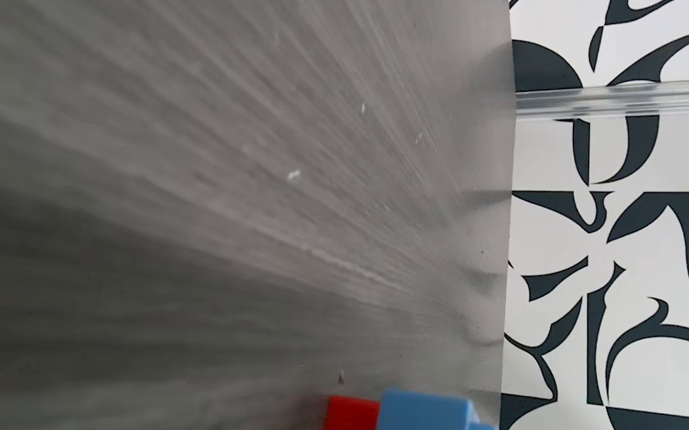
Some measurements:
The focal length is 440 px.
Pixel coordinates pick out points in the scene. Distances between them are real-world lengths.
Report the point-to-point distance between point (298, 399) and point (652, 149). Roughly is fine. 80 cm
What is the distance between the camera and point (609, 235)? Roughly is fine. 67 cm
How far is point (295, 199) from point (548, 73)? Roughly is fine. 75 cm
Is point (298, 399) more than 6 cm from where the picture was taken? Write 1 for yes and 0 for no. 1
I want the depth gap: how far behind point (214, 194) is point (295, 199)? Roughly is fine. 2 cm
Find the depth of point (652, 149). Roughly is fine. 68 cm
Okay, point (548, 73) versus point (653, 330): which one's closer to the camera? point (653, 330)
